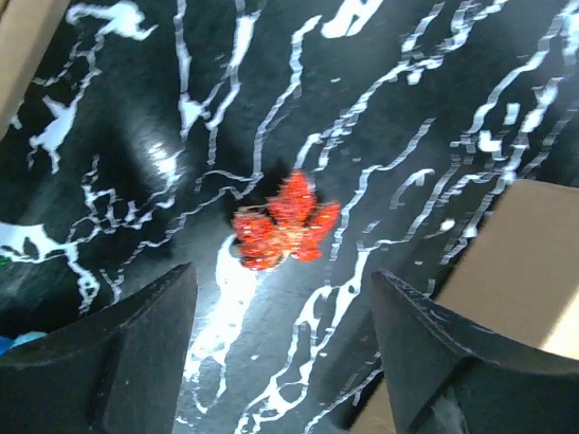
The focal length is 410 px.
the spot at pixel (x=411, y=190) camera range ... 0.20 m
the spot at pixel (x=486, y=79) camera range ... 0.20 m
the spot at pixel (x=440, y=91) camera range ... 0.19 m
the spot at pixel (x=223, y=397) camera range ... 0.19 m
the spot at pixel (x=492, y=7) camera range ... 0.19 m
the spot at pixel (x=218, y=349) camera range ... 0.18 m
